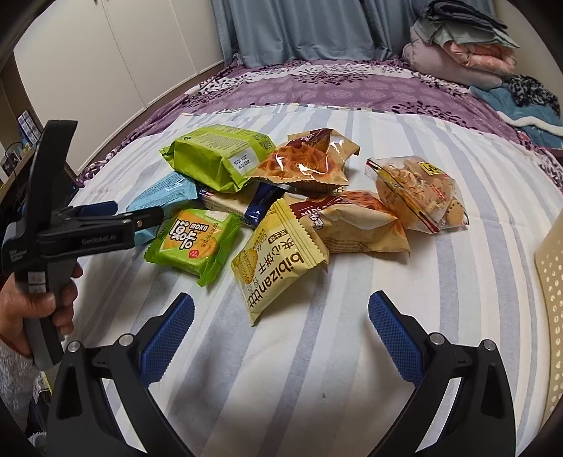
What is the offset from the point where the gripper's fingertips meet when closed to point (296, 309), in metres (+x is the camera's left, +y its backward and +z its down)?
(-0.009, -0.011, 0.016)

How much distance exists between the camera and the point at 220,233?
17.2cm

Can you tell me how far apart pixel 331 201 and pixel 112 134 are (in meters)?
0.912

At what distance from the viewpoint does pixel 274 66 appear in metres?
0.987

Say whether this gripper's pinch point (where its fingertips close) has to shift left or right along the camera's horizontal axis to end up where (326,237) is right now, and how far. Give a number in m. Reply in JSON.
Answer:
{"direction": "right", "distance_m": 0.032}

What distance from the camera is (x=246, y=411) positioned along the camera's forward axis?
97 mm

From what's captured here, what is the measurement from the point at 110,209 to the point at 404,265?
0.321m

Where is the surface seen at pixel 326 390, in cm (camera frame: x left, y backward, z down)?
(-2.7, -10.1, 9.4)

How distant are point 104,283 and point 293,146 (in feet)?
0.828

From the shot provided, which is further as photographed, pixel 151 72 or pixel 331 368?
pixel 151 72

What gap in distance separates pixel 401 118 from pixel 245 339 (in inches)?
17.12

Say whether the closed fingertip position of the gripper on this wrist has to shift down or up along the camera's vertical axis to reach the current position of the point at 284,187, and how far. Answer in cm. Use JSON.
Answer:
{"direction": "up", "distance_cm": 7.1}

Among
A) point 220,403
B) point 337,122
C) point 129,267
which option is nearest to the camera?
point 220,403

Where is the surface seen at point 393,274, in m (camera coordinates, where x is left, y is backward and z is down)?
(-0.082, -0.141, 0.031)

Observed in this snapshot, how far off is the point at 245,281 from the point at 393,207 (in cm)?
11.7

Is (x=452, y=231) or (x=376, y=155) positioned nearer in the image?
(x=452, y=231)

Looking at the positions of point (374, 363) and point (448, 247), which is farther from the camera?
point (448, 247)

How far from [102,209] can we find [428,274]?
1.122 ft

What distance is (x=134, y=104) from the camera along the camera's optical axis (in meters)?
0.652

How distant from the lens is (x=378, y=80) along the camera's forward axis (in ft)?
2.142

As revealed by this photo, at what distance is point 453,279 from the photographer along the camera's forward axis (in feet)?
0.407

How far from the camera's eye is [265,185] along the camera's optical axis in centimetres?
20.4

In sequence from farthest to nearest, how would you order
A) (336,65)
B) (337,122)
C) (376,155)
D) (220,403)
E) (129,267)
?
(336,65) → (337,122) → (376,155) → (129,267) → (220,403)

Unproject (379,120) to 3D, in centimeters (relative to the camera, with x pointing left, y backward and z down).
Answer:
(-17.4, -31.6, -19.5)

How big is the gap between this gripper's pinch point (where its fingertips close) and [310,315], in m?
0.027

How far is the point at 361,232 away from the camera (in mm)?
144

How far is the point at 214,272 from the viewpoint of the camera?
0.546 feet
